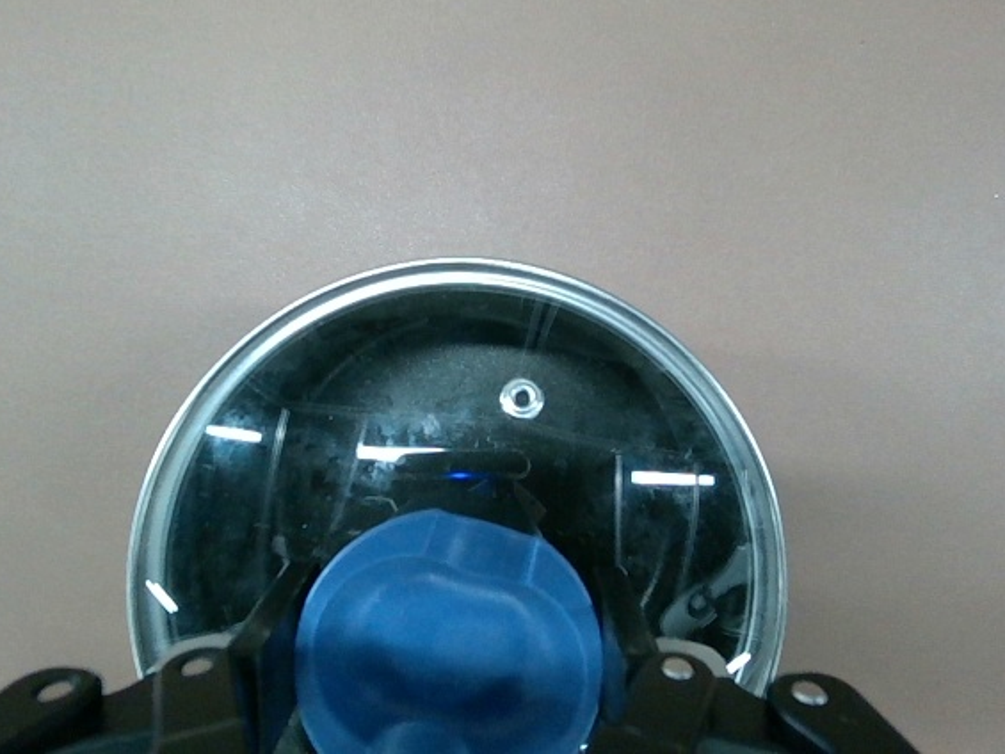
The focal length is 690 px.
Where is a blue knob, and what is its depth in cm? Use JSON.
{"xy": [452, 630], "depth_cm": 13.6}
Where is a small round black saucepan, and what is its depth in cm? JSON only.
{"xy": [440, 381], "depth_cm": 19.6}
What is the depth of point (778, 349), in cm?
27.0
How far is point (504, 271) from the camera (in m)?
0.180
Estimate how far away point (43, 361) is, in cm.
26.3
